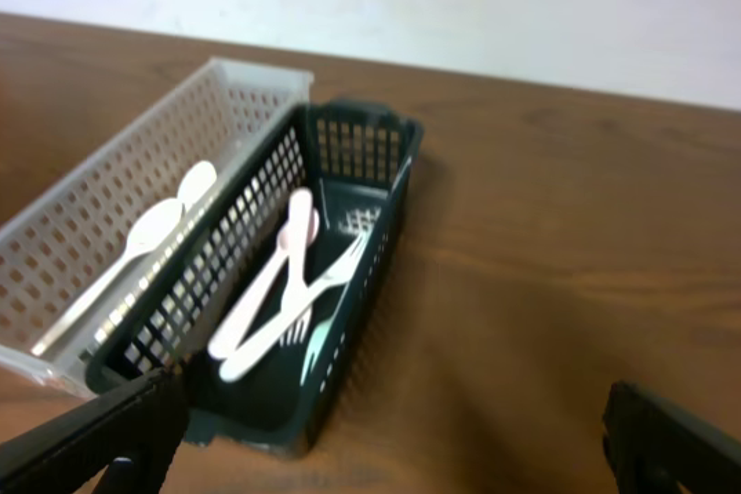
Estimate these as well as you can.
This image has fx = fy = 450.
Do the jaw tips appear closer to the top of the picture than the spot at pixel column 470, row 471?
Yes.
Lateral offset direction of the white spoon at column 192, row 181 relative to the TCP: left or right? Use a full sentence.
Relative to my fingers, the white spoon at column 192, row 181 is on my left.
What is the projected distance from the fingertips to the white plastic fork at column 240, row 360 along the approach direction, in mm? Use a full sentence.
Along where the gripper points, the separation between its tips and the white plastic fork at column 240, row 360 is 193 mm.
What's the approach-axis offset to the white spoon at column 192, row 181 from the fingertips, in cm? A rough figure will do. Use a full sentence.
Along the tool axis, the white spoon at column 192, row 181 sits beyond the tool tip by 36 cm.
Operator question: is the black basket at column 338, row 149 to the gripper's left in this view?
yes
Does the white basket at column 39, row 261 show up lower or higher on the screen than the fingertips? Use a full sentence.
In the image, the white basket at column 39, row 261 appears higher than the fingertips.
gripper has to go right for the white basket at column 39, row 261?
no
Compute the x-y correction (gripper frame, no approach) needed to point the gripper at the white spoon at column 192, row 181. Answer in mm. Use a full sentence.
To center the white spoon at column 192, row 181 on the tool axis, the gripper moves 201 mm left and 54 mm down.
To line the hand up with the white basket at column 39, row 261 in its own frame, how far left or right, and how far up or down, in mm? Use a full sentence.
The alignment correction needed for the white basket at column 39, row 261 in the gripper's own frame is 266 mm left and 77 mm down.
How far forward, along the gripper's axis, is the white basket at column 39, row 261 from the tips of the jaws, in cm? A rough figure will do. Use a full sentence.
Along the tool axis, the white basket at column 39, row 261 sits beyond the tool tip by 22 cm.
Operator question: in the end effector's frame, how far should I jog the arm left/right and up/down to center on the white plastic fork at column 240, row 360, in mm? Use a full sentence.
To center the white plastic fork at column 240, row 360 on the tool axis, the gripper moves 113 mm left and 143 mm down.
